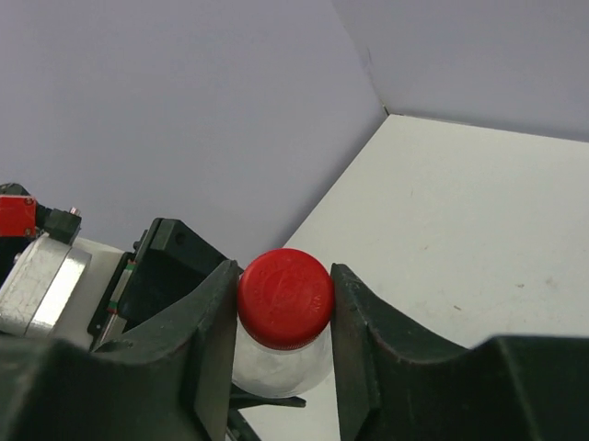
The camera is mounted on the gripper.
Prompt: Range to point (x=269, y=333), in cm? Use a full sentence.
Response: Point (x=269, y=333) sits 11.7 cm from the camera.

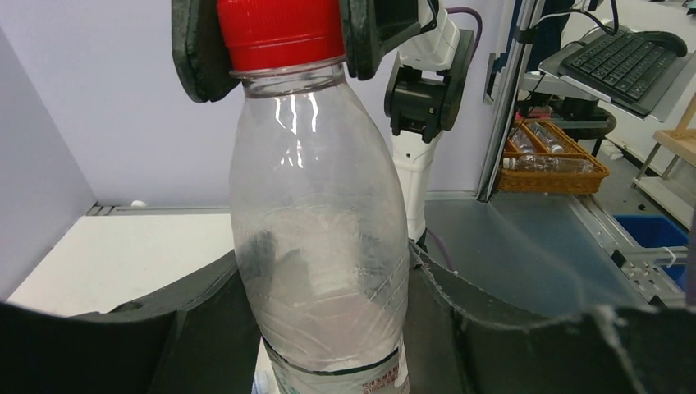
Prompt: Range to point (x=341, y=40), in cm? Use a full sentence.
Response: Point (x=341, y=40) sits 8.5 cm from the camera.

